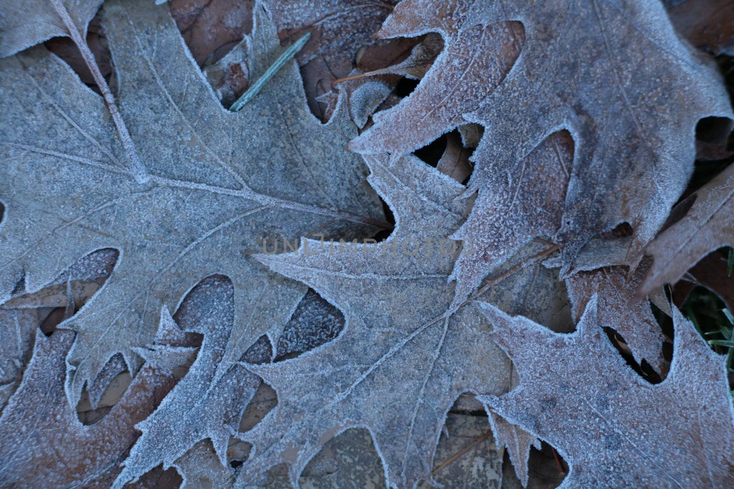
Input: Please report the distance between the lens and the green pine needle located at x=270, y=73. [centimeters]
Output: 14.9
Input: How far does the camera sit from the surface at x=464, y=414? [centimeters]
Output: 15.3
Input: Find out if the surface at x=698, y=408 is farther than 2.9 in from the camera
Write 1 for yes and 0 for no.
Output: 1
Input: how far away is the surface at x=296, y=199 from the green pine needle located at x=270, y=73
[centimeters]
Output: 3.3
